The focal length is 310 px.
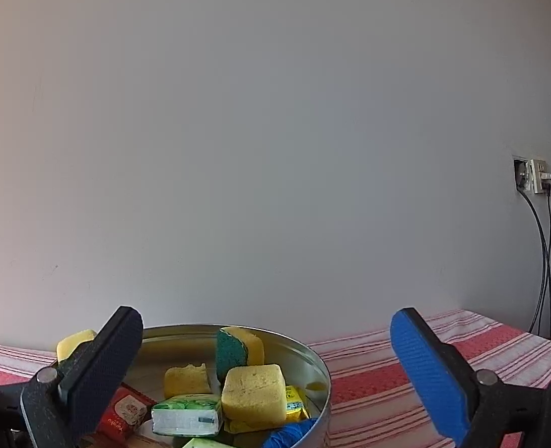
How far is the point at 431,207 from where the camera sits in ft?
1.693

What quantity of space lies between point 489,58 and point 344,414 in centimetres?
76.1

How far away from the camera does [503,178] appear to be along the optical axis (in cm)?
56.5

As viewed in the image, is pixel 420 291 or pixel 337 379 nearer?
pixel 337 379

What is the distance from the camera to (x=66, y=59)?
1.179 feet

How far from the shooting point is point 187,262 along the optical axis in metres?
0.434

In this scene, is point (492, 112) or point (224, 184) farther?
point (492, 112)

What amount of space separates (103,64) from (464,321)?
74.0 cm

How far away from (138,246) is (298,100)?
0.316 meters

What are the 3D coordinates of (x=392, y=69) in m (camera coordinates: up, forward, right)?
(0.263, 0.468, 0.203)

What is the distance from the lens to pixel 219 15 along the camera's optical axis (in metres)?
0.400

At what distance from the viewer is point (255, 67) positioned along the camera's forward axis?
42.2cm

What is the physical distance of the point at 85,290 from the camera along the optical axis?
41.4 cm

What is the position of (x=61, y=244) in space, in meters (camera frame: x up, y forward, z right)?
(-0.032, 0.395, -0.323)

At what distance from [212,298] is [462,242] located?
0.479 meters

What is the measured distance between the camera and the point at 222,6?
399 millimetres

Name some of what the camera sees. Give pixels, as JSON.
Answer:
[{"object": "red packet", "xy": [124, 418]}]
